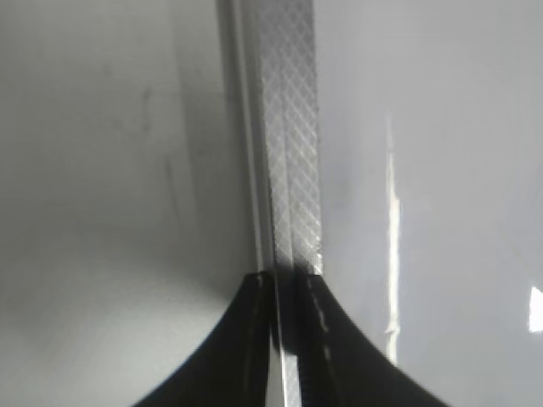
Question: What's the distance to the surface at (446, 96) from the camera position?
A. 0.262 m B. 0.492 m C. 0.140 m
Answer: C

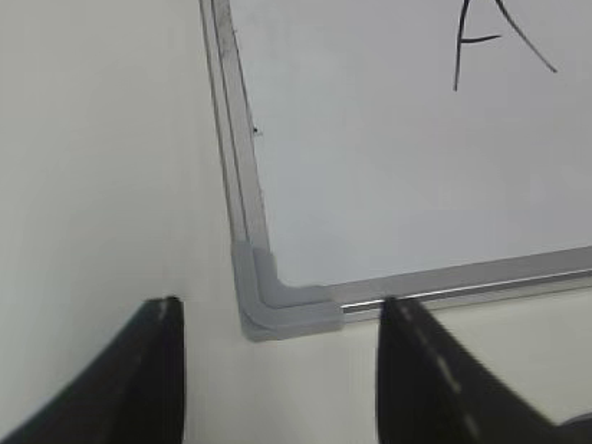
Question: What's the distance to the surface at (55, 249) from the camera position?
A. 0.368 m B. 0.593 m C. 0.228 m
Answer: A

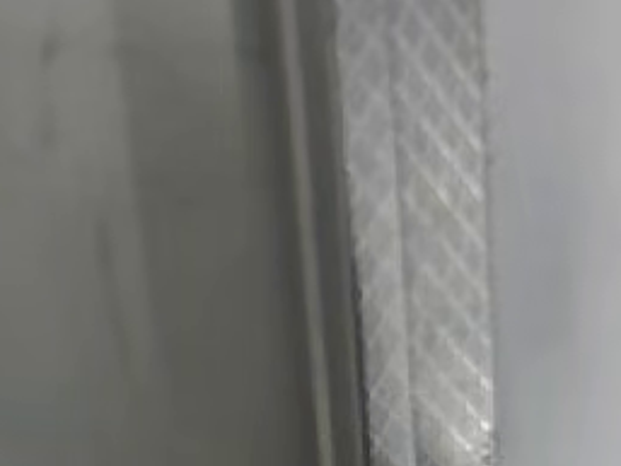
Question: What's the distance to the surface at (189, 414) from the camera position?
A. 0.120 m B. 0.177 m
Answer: A

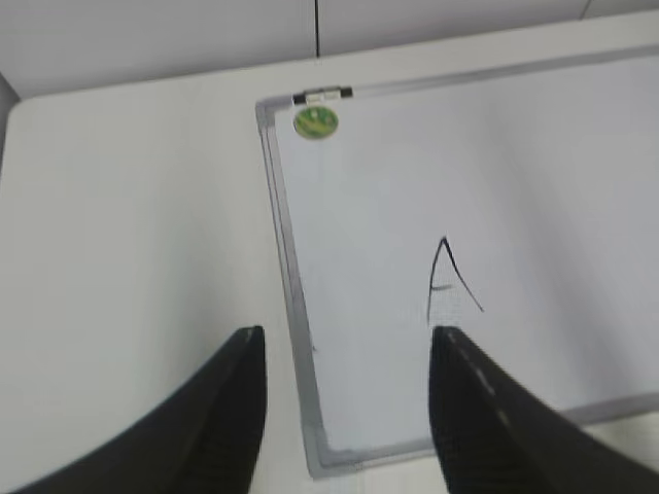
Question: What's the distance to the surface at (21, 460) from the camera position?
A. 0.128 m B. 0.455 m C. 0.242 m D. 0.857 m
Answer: B

